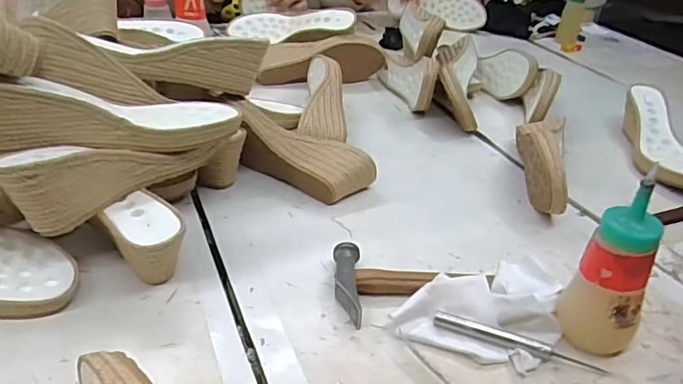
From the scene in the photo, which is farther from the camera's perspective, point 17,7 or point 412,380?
point 17,7

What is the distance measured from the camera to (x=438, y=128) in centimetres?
83.0

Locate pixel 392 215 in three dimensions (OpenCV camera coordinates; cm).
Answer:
(6.1, 2.9, 62.6)

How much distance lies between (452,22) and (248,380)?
1075 mm

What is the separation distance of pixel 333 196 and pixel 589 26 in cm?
103.0

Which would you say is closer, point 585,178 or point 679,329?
point 679,329

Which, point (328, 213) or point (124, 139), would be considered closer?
point (124, 139)

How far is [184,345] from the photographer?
0.443 meters

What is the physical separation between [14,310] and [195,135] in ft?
0.706

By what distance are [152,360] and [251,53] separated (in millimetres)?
366

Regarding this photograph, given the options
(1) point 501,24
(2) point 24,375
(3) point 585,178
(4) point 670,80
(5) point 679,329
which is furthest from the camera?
(1) point 501,24

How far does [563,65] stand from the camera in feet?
3.558

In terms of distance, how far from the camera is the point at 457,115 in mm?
798

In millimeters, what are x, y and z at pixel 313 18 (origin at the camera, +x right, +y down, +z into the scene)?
(-50, -312, 955)

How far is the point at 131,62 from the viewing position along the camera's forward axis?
0.587m

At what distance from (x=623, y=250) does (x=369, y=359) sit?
0.723 feet

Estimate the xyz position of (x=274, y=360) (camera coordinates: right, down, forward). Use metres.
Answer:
(-0.055, 0.139, 0.433)

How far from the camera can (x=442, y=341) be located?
447mm

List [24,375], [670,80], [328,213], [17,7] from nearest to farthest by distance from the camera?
[24,375], [328,213], [17,7], [670,80]

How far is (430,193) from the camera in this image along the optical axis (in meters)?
0.668

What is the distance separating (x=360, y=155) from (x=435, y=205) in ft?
0.370

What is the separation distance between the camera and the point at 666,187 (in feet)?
2.288

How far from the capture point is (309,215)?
611 mm
